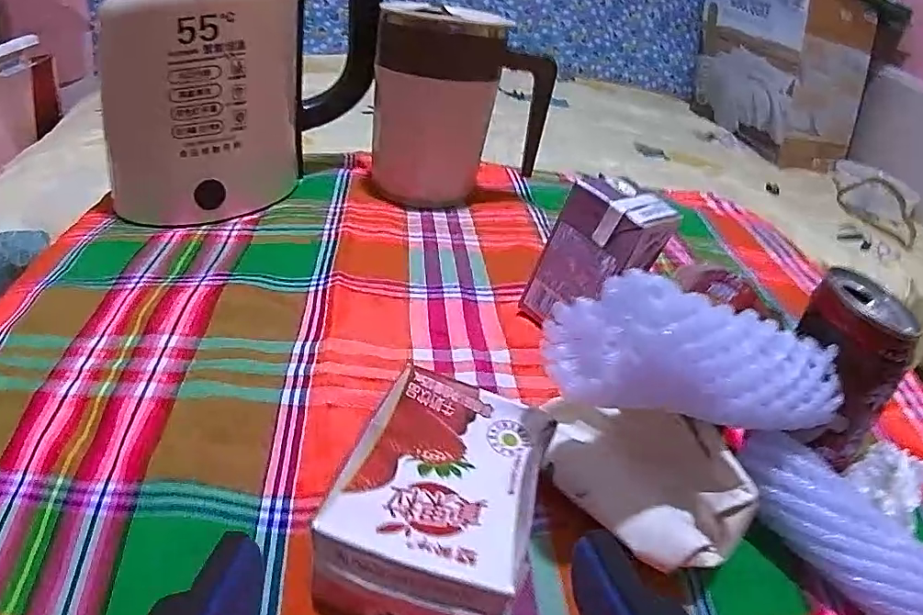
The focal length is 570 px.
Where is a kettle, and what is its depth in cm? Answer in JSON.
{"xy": [205, 110], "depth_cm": 28.8}
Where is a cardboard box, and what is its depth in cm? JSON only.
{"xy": [786, 32], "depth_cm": 89.9}
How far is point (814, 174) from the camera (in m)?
1.05
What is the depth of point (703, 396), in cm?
13.7
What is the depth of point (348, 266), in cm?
29.4
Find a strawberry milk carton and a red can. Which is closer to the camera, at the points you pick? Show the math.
Strawberry milk carton: pixel (419, 529), depth ≈ 13.2 cm
Red can: pixel (852, 314), depth ≈ 15.6 cm
Depths: 13.2 < 15.6
Answer: strawberry milk carton
